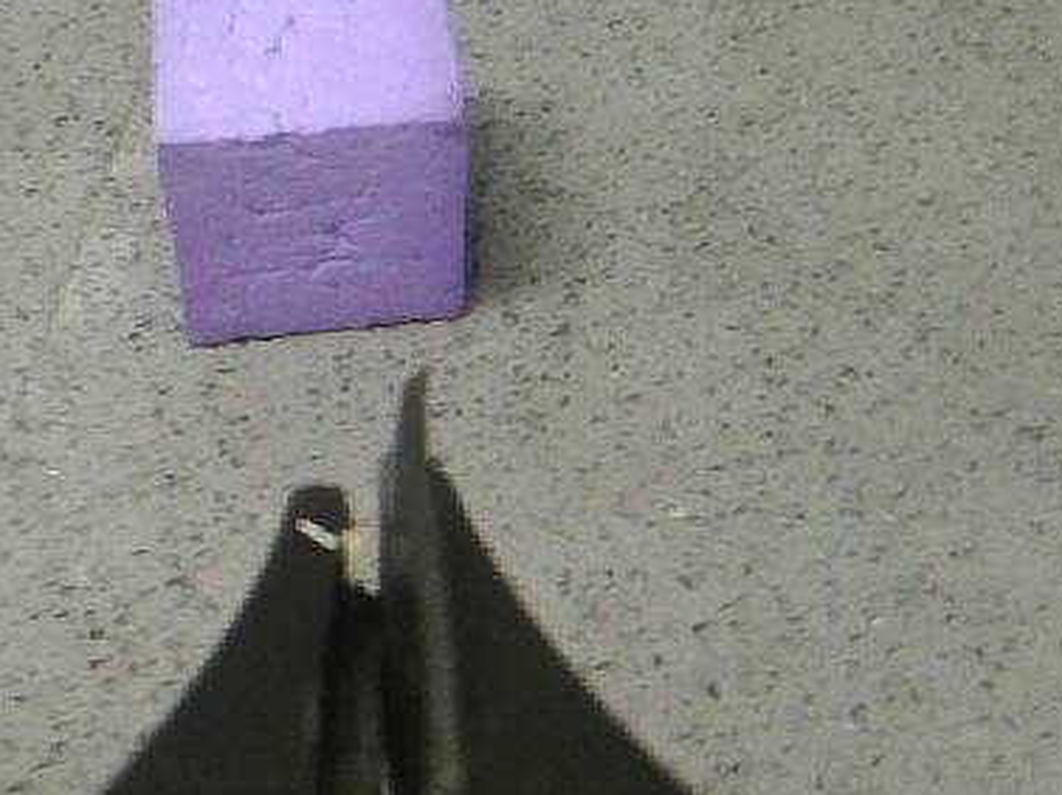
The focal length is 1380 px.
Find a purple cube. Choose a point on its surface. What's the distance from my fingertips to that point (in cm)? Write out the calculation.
Where the fingertips would meet: pixel (384, 587), depth ~ 11.7 cm
Purple cube: pixel (311, 83), depth ~ 26.0 cm
Forward = object depth - fingertip depth = 26.0 - 11.7 = 14.3 cm
Right of the fingertips ~ -1.0 cm
Down from the fingertips ~ -5.5 cm
Straight-line distance = sqrt(forward**2 + right**2 + down**2) = sqrt(14.3**2 + (-1.0)**2 + (-5.5)**2) = 15.4 cm
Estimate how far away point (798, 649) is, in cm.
24.1
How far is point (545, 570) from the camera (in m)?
0.254
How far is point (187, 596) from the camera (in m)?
0.253
